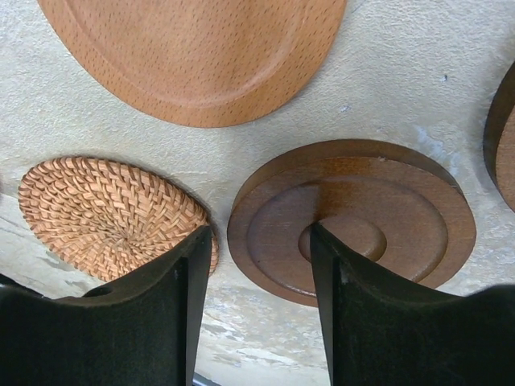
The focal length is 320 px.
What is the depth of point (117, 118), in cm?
12.5
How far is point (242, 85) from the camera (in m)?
0.103
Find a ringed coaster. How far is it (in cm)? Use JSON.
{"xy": [383, 197], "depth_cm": 12.5}
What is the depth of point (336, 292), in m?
0.099
